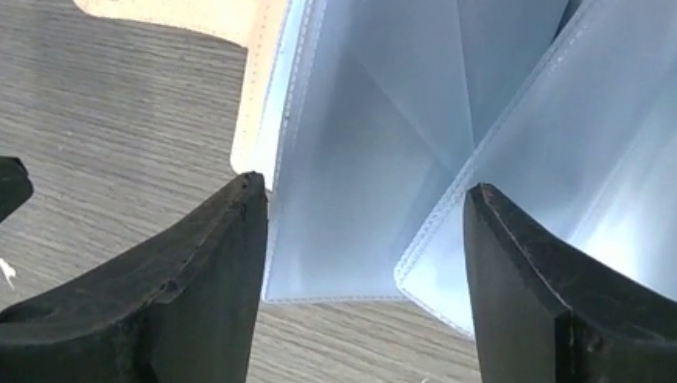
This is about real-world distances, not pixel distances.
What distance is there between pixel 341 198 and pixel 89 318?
80 mm

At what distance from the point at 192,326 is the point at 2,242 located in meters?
0.25

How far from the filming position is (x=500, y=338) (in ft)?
0.36

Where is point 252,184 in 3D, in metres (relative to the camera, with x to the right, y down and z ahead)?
(-0.018, -0.002, 0.144)

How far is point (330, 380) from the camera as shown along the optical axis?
0.24 m

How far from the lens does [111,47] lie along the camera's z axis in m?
0.24

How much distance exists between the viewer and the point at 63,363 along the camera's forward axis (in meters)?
0.06

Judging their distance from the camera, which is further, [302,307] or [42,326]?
[302,307]

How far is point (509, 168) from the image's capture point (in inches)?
5.82

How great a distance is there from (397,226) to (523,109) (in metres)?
0.04

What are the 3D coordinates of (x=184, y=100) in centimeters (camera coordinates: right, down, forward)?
(-5.1, -3.1, 22.7)

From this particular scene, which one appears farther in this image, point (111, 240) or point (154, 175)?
point (111, 240)

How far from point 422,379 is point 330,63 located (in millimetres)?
122

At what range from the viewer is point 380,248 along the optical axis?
0.16 m

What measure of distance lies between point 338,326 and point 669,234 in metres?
0.11

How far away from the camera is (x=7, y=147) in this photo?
0.28 metres

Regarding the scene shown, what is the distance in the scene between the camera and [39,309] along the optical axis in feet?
0.27

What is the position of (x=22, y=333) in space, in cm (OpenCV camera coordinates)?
(-3.0, 1.3, 6.7)

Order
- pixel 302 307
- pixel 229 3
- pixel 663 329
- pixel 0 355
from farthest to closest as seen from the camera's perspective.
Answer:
pixel 302 307 → pixel 229 3 → pixel 663 329 → pixel 0 355

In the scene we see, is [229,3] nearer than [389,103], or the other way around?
[389,103]

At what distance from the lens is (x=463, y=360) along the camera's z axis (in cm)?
20.9

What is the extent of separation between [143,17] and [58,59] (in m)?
0.06

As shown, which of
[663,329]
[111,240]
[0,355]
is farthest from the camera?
[111,240]
